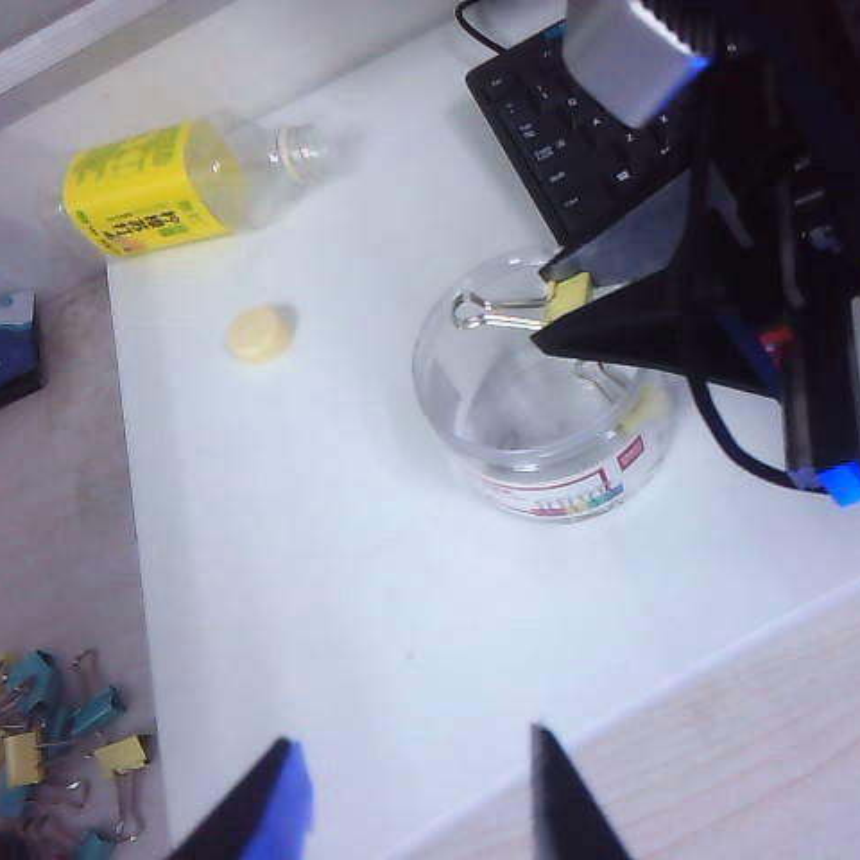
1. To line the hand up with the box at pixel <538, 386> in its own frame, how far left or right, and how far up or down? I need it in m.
right by 0.03 metres; down by 0.09 metres
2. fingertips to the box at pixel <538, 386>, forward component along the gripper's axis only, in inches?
11 inches
